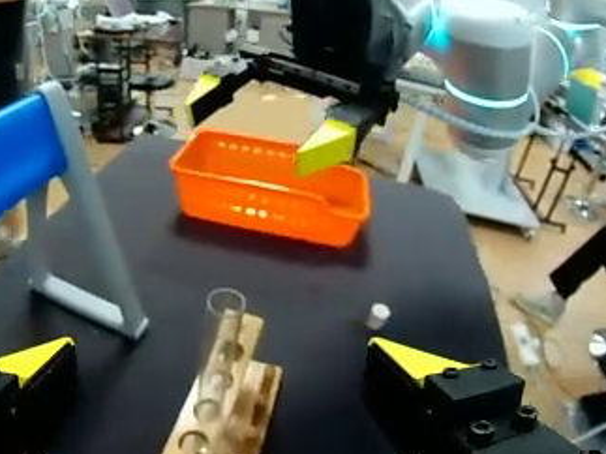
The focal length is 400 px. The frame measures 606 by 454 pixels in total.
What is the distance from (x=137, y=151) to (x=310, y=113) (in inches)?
105.14

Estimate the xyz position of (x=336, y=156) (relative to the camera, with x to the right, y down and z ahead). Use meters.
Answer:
(0.021, -0.042, 0.239)

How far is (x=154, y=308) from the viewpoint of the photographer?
0.44m

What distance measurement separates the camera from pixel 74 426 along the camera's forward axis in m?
0.30

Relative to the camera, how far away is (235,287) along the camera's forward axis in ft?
1.64

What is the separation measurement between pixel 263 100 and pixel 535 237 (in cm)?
242.5

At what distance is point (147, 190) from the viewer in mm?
635

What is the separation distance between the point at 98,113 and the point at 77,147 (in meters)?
2.48

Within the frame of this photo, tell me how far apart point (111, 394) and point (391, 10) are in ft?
1.47

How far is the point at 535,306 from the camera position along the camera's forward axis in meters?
1.68

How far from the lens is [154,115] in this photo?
2730 millimetres

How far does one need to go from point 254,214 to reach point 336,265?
14.0cm

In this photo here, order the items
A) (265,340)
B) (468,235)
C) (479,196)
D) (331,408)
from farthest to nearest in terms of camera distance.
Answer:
(479,196)
(468,235)
(265,340)
(331,408)

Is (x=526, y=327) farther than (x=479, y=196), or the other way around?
(x=479, y=196)

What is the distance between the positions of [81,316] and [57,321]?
31 mm

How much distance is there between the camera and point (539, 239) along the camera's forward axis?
2.25 metres

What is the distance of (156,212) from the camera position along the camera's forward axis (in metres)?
0.59

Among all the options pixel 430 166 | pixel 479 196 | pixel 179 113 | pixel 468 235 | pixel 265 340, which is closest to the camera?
pixel 265 340

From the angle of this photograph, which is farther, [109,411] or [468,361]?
[468,361]

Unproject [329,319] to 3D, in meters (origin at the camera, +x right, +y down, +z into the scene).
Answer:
(0.035, 0.114, 0.485)

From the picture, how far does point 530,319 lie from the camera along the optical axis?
1639 mm

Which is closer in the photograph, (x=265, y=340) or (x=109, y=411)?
(x=109, y=411)

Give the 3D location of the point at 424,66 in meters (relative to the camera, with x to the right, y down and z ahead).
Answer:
(0.656, -0.793, 1.865)
